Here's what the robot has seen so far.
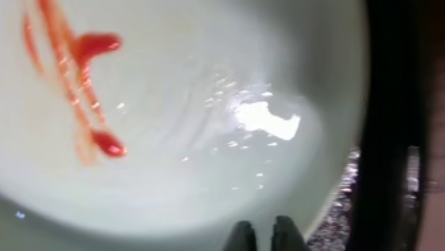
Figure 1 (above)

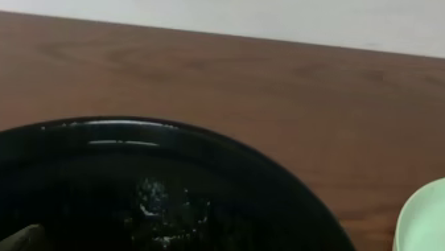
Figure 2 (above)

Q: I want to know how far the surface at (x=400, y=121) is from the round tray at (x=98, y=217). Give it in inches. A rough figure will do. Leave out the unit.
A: 13
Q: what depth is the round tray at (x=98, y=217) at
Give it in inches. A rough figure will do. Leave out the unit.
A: 13
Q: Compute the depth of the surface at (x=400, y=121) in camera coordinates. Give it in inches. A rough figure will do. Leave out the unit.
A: 18
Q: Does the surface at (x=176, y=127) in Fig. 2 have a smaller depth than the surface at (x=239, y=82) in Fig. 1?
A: nope
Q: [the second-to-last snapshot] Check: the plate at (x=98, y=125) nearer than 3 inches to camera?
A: nope
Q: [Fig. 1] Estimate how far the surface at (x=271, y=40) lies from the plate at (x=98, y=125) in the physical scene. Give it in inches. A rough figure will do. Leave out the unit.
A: 3
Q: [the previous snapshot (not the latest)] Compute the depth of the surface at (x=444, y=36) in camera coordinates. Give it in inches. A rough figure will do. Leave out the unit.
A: 4
